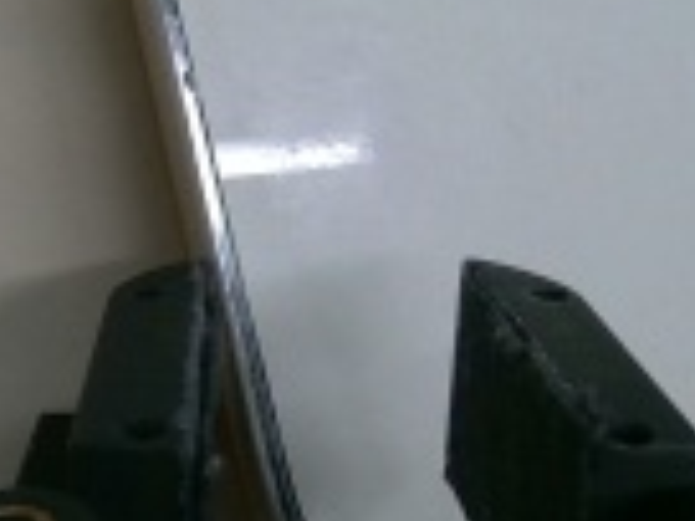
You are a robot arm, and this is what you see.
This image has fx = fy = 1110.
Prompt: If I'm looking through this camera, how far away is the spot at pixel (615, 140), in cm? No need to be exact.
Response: 17

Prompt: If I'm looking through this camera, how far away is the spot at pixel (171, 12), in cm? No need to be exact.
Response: 10

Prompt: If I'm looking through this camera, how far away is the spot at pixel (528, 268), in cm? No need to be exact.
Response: 15

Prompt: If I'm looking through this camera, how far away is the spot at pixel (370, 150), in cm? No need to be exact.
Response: 15

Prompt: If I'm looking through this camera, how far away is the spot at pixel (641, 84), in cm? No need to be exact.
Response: 18

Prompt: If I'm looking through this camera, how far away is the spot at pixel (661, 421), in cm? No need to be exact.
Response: 8

